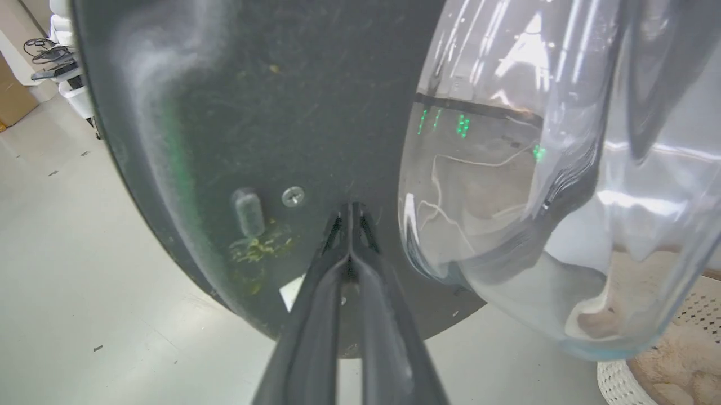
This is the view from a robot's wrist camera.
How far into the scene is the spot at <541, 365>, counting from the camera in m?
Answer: around 0.468 m
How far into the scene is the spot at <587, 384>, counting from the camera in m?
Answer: around 0.433 m
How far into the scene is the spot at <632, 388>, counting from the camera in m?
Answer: around 0.339 m
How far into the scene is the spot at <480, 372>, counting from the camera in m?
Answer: around 0.483 m
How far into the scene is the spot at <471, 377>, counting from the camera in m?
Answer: around 0.481 m
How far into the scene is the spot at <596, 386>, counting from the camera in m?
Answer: around 0.429 m
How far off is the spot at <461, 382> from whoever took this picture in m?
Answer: around 0.480 m
